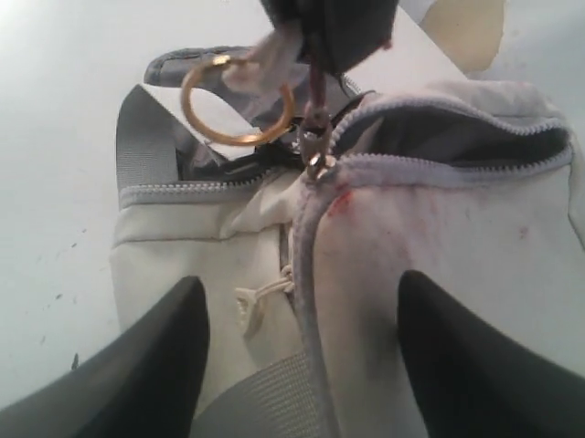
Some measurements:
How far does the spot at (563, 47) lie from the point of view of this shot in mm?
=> about 497 mm
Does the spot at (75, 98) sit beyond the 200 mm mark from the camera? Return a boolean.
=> true
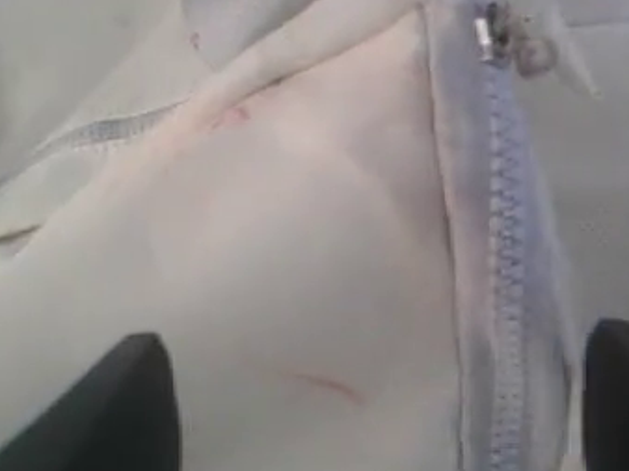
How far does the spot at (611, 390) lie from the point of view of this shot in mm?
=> about 107 mm
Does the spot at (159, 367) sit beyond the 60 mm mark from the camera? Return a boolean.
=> true
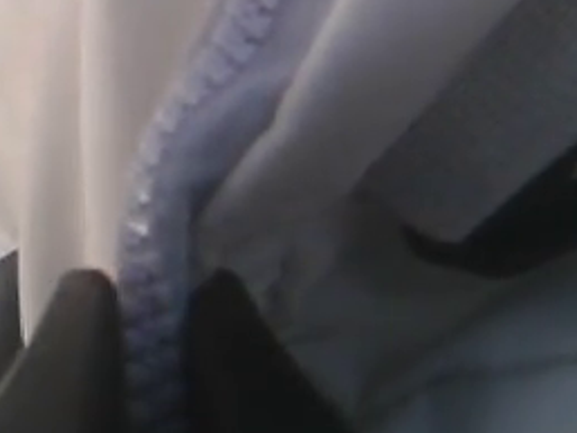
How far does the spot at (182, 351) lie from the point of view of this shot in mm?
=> about 102 mm
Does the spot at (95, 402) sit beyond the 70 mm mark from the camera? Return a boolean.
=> true
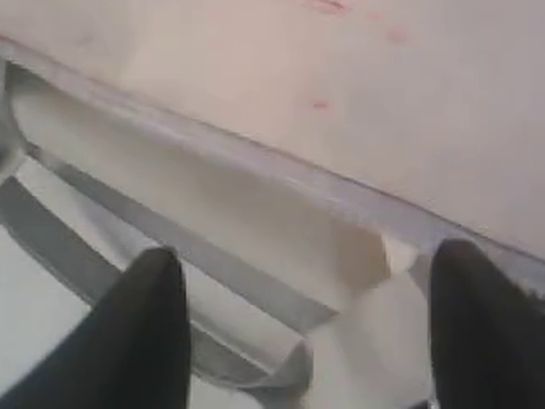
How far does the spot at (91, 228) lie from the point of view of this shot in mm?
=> about 340 mm
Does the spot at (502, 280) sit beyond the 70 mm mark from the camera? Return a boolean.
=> true
